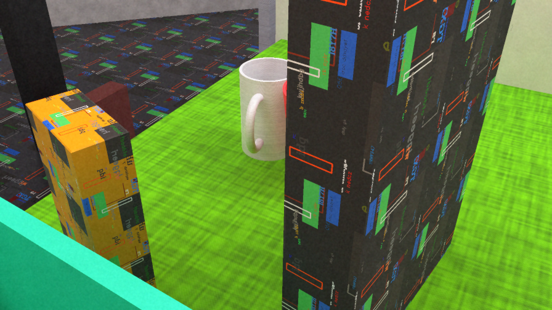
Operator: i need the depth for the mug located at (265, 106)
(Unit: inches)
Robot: 22.2in
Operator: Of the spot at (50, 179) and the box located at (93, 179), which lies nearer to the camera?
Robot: the box located at (93, 179)
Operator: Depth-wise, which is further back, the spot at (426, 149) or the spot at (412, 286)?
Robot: the spot at (412, 286)
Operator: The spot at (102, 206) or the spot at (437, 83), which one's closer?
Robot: the spot at (437, 83)
